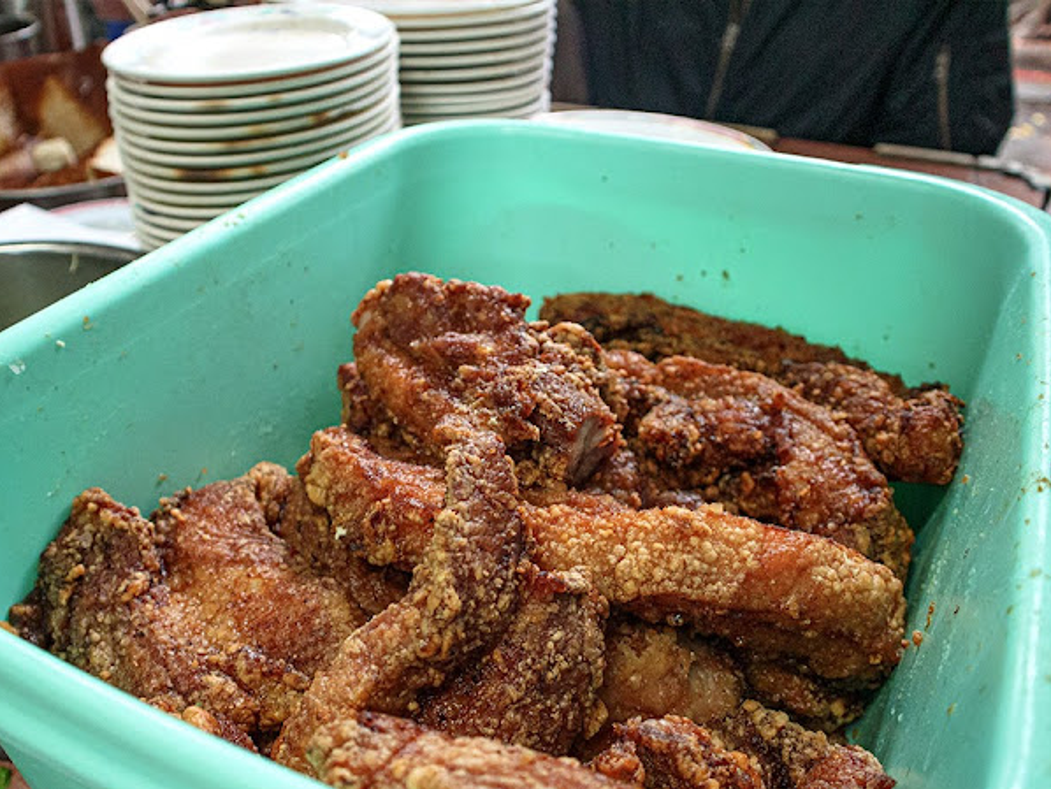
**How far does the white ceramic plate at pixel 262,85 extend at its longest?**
14 centimeters

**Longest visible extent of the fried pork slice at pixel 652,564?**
21 centimeters

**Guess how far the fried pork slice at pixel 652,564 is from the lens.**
41 centimeters

